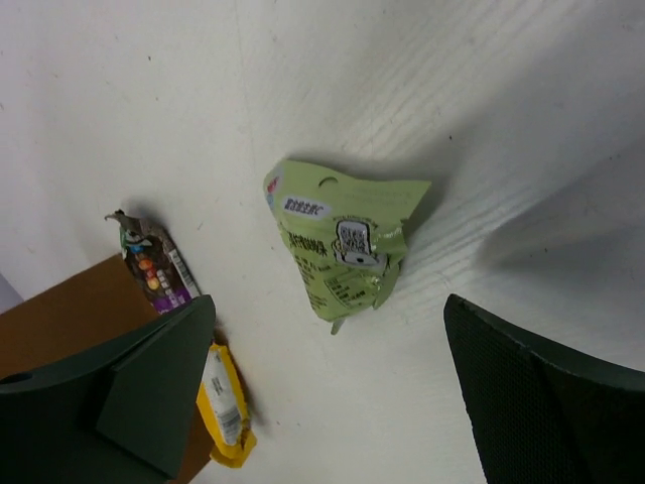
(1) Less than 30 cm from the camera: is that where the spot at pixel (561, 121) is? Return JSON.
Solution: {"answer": true}
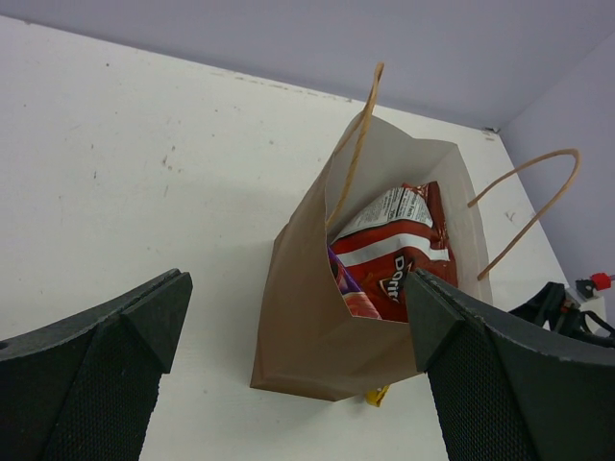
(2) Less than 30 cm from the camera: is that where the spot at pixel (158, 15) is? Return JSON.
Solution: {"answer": false}
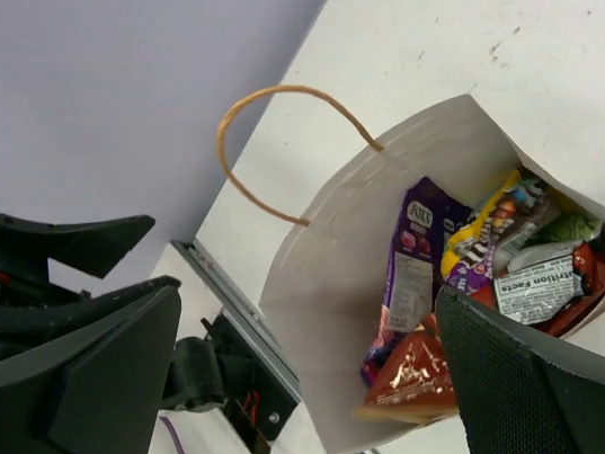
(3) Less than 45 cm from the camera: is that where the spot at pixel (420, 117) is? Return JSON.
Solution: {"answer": true}
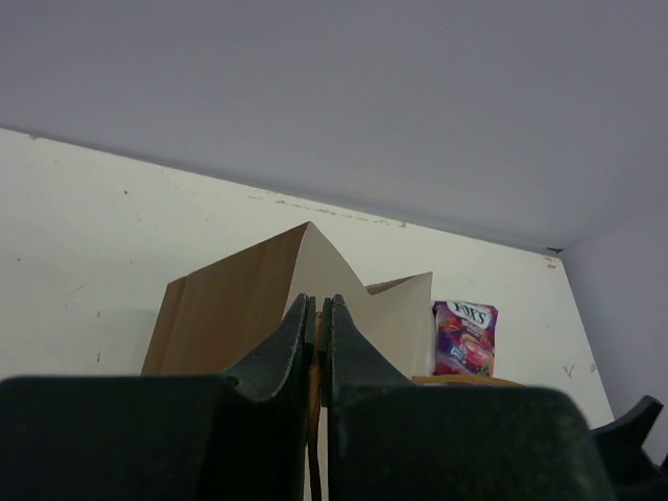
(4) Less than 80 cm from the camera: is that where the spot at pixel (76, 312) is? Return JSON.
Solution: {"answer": true}
